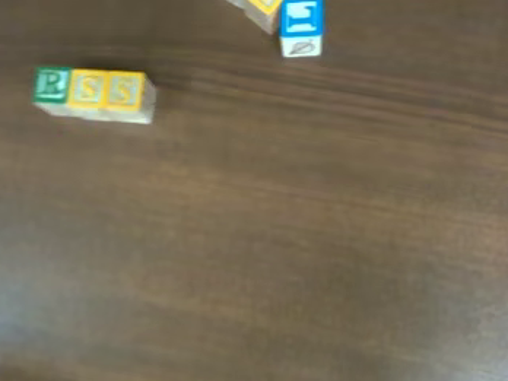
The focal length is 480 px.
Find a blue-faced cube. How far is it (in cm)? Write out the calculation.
Pixel: (298, 43)
Opposite edges: (281, 27), (323, 27)
Size in the image = 323 - 281 = 42 px
Actual size: about 3.1 cm
Depth = focal length * actual size / size in the image = 480 * 3.1 / 42 = 35.4 cm
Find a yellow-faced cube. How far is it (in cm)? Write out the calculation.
Pixel: (132, 92)
Opposite edges: (129, 122), (133, 72)
Size in the image = sqrt((133 - 129)^2 + (122 - 72)^2) = 50 px
Actual size: about 3.8 cm
Depth = focal length * actual size / size in the image = 480 * 3.8 / 50 = 36.5 cm
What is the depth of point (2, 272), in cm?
41.2
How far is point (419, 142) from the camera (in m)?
0.363
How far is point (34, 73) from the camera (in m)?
0.417
